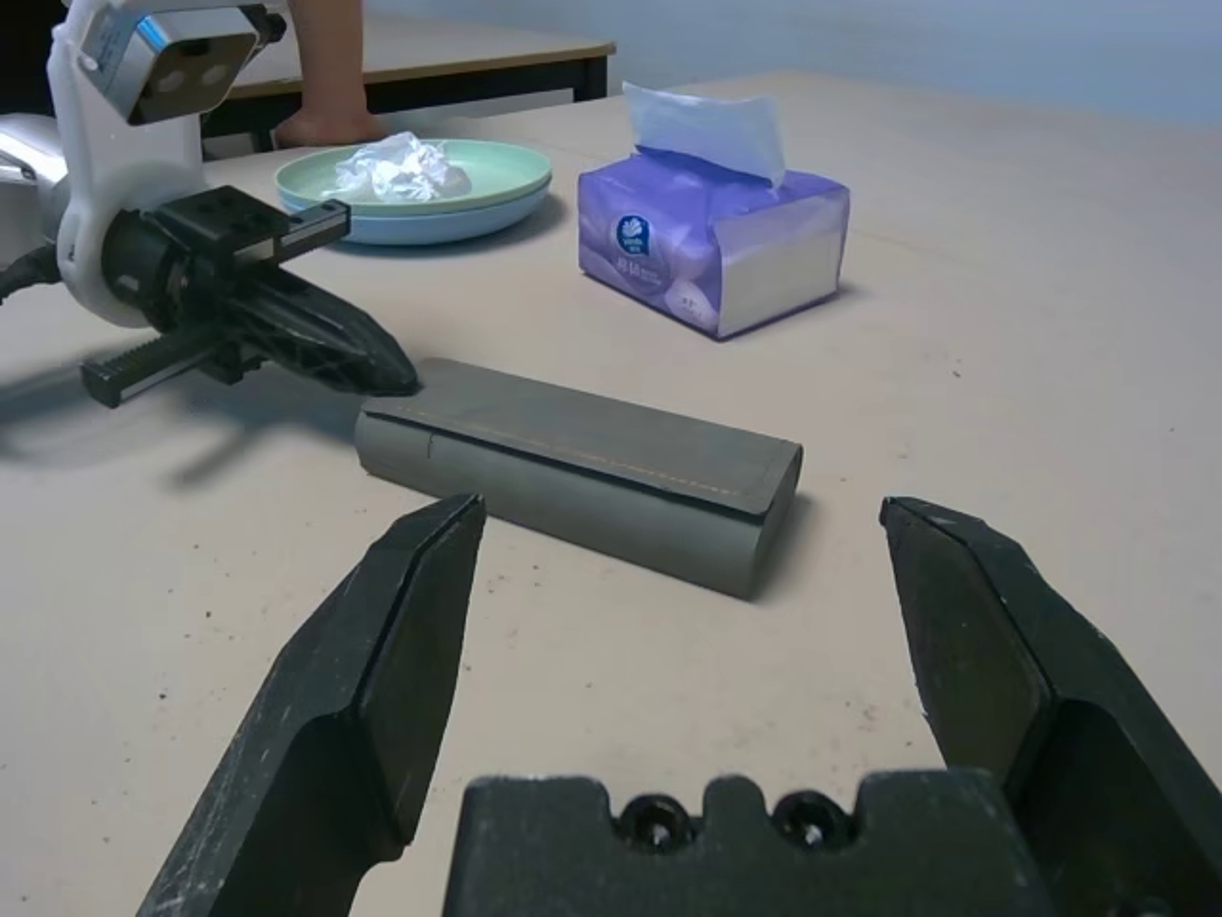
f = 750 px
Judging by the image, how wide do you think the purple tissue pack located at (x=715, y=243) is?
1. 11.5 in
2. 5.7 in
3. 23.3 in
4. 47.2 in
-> 2
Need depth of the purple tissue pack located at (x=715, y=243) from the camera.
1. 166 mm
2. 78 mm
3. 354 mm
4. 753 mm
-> 3
